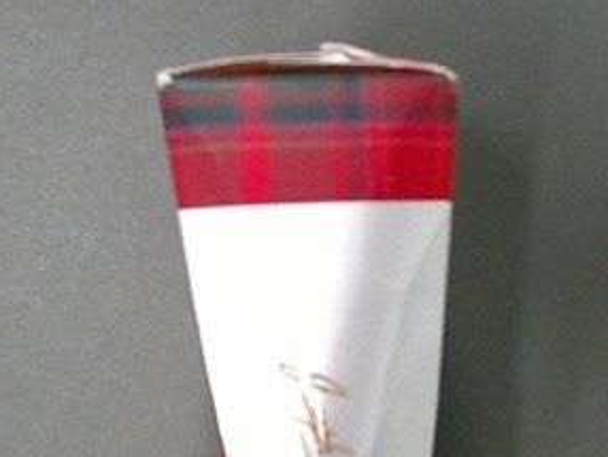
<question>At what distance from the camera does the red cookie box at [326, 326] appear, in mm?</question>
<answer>115 millimetres or so.</answer>
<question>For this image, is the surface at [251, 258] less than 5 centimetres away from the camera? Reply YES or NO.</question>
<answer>NO</answer>
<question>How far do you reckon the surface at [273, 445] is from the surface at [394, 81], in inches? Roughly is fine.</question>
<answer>Looks like 2 inches.</answer>
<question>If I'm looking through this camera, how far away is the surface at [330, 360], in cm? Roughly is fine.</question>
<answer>12 centimetres, roughly.</answer>
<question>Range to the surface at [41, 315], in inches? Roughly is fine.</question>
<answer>9 inches from the camera.</answer>
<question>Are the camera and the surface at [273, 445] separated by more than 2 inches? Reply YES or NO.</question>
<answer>YES</answer>
